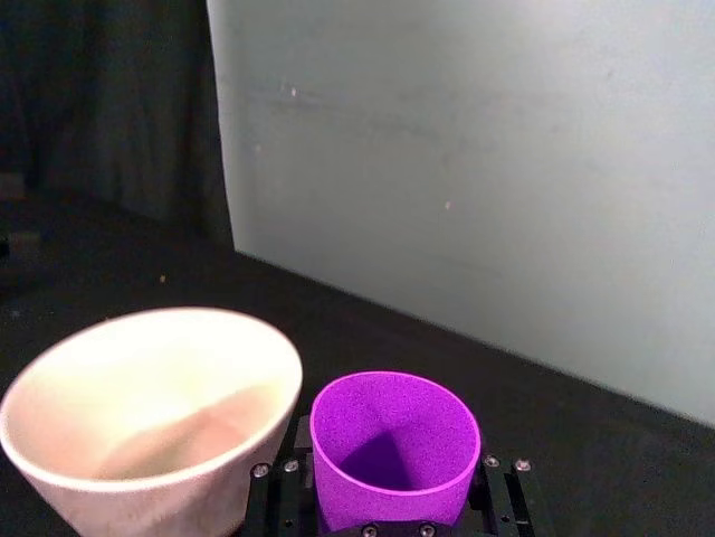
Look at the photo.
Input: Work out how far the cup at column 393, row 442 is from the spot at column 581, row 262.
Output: Around 571 millimeters, point to point.
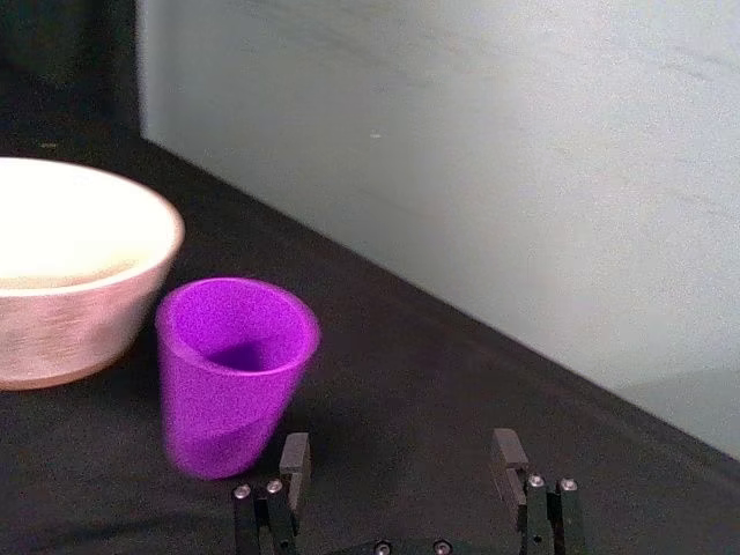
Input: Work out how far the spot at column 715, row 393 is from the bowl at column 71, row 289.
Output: Around 803 millimeters, point to point.
